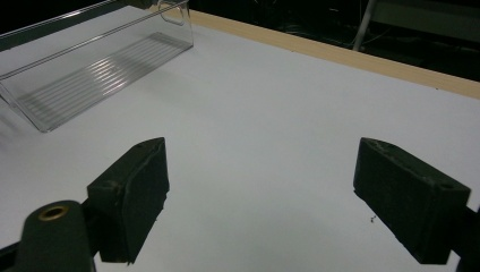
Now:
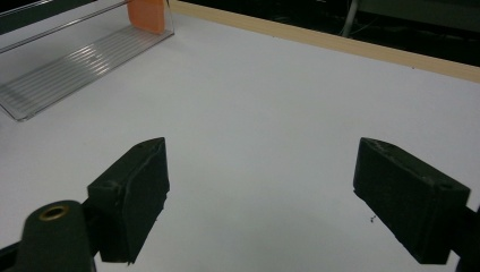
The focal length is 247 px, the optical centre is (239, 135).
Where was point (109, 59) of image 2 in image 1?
[129, 70]
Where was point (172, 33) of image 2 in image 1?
[191, 45]
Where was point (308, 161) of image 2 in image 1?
[332, 185]
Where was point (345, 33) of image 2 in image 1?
[357, 44]
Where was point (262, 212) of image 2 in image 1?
[286, 238]
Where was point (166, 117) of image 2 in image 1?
[188, 133]
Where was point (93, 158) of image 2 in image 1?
hidden
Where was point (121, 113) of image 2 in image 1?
[142, 127]
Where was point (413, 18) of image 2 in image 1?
[428, 30]
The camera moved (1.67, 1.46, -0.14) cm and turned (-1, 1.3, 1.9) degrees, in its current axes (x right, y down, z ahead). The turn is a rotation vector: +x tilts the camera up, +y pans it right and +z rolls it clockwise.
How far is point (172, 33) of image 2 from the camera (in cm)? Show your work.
Match in image 1: (191, 45)
Lens distortion: small
With the camera's turn undone = (191, 45) rotated by (1, -1.3, -1.9) degrees = (182, 41)
Shift in x = 182 - 172 = 10 px
Pixels from centre = 182 - 239 = -57 px
Depth = (focal length * move right - pixels from centre * move ahead) / shift = (247 * 1.67 - (-57) * (-0.14)) / 10 = (412.49 - 7.98) / 10 = 404.51 / 10 = 40.5 cm
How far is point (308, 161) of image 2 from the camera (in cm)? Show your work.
Match in image 1: (332, 185)
Lens distortion: small
With the camera's turn undone = (332, 185) rotated by (1, -1.3, -1.9) degrees = (327, 177)
Shift in x = 327 - 308 = 19 px
Pixels from centre = 327 - 239 = 88 px
Depth = (focal length * move right - pixels from centre * move ahead) / shift = (247 * 1.67 - 88 * (-0.14)) / 19 = (412.49 - (-12.32)) / 19 = 424.81 / 19 = 22.4 cm
